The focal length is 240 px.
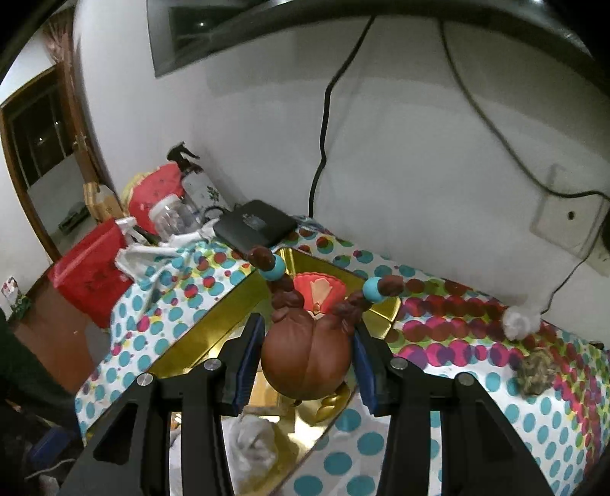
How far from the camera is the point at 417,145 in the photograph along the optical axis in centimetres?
21.2

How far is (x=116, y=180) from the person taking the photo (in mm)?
1160

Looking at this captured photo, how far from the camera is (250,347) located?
9.1 centimetres

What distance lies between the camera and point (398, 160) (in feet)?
0.778

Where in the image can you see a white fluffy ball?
[517,322]

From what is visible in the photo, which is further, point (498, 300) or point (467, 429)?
point (498, 300)

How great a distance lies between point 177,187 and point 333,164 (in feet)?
1.083

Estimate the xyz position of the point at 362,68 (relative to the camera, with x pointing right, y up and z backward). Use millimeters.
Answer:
(63, 205, -185)

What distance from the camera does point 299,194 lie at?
361 mm

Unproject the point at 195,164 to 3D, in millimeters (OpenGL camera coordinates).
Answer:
(-222, 194, -416)

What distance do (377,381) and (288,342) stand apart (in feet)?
0.128

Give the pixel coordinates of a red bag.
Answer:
(92, 275)

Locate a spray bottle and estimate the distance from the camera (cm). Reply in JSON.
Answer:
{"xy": [196, 183], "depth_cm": 40.5}

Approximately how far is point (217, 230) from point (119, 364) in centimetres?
26.2

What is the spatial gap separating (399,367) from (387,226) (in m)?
0.256

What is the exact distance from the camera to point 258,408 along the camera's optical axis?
148mm

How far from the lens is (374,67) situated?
0.583 feet

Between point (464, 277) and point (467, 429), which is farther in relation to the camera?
point (464, 277)

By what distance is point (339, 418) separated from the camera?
0.589ft

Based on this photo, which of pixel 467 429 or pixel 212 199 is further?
pixel 212 199

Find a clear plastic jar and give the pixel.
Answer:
[172, 218]
